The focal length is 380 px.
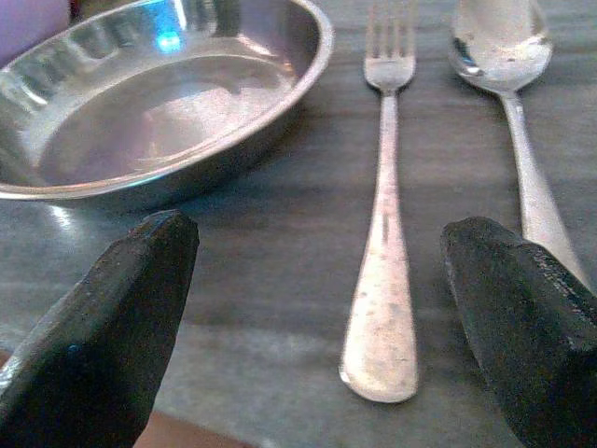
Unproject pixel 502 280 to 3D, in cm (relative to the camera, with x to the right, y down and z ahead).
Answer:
(3.9, 1.1, 7.0)

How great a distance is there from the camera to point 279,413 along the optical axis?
91 millimetres

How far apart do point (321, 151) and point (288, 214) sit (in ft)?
0.11

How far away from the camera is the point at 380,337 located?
0.10m

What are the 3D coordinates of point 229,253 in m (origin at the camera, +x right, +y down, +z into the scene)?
(-0.023, 0.011, 0.123)

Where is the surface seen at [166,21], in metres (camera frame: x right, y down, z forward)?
(-0.074, -0.112, 0.208)

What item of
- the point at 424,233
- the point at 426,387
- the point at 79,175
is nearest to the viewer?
the point at 426,387

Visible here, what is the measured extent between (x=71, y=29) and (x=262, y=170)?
0.482 feet

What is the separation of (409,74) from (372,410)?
0.14 metres

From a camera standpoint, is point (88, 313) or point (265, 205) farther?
point (265, 205)

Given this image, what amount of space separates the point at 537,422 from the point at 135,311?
7.1 centimetres

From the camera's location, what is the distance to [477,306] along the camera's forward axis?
3.17 inches

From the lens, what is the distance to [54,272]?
0.431 feet

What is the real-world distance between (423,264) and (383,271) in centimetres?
1.2

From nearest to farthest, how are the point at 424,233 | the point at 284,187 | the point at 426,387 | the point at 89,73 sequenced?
1. the point at 426,387
2. the point at 424,233
3. the point at 284,187
4. the point at 89,73

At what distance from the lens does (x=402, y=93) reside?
6.55 inches

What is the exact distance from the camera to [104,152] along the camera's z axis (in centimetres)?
17.3

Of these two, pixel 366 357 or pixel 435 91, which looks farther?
pixel 435 91

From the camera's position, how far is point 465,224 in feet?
0.30

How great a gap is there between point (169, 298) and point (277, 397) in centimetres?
3.8

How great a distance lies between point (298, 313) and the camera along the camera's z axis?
106 mm

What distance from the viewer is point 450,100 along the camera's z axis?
15.8 cm

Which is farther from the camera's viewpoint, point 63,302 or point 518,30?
point 518,30
